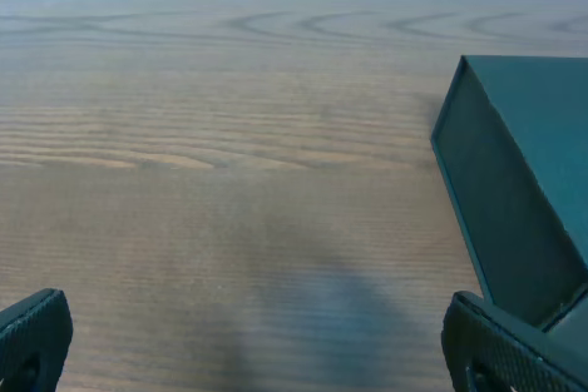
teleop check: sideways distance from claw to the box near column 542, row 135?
15.9 cm right
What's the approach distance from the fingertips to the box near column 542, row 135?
about 13.7 cm
